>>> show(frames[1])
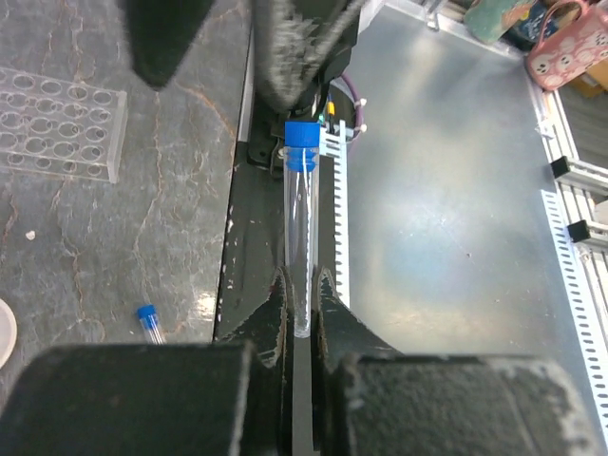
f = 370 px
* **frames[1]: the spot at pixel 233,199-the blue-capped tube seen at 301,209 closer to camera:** the blue-capped tube seen at 301,209
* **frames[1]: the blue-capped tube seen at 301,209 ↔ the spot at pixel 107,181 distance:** 0.259 m
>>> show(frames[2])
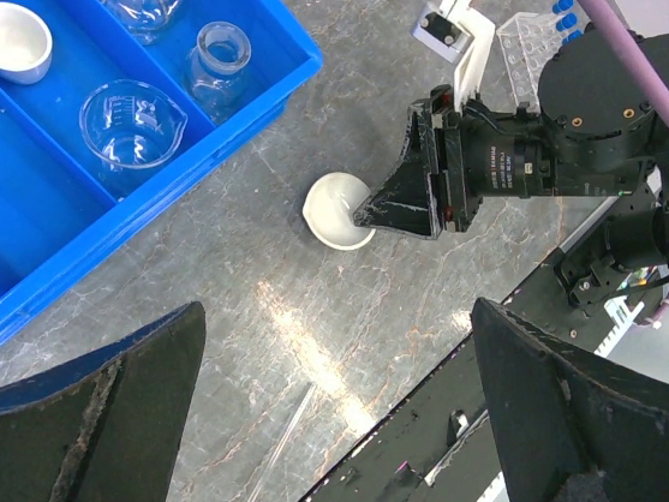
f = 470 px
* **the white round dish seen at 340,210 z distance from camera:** 0.398 m
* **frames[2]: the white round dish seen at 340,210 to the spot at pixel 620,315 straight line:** 0.362 m
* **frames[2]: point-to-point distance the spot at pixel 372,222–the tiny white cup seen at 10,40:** 0.280 m
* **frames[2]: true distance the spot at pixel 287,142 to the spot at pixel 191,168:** 0.136 m
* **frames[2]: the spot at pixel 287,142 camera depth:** 0.406 m
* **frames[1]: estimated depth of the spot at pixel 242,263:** 0.346 m
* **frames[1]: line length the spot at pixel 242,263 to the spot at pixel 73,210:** 0.148 m
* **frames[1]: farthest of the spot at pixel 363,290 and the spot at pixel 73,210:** the spot at pixel 363,290
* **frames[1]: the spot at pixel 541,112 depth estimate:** 0.664 m
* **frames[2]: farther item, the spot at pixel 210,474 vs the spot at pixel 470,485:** the spot at pixel 470,485
